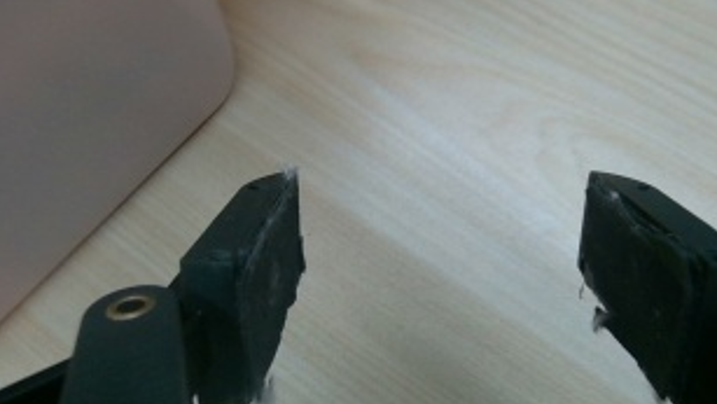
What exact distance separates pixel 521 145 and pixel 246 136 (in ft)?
0.32

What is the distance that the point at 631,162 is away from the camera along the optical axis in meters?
0.17

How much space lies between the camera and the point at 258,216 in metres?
0.08

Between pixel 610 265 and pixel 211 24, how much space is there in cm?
13.1

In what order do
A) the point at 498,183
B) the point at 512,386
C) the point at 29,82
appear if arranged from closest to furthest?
the point at 29,82, the point at 512,386, the point at 498,183

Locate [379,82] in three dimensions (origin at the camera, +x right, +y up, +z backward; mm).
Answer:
(8, 45, -188)

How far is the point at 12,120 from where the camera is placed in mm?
120

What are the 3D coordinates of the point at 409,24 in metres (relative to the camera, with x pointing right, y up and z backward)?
(0.021, 0.071, -0.198)

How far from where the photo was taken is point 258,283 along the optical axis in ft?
0.26

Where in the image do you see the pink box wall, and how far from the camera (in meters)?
(43,103), 0.124 meters

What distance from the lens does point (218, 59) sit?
0.17 meters

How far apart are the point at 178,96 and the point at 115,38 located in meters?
0.03

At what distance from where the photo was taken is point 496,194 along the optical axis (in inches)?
6.72

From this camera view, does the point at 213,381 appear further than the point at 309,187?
No

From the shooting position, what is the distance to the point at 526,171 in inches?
6.83

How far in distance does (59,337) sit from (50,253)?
25mm

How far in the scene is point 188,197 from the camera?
0.567ft

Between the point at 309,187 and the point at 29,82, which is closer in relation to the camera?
the point at 29,82
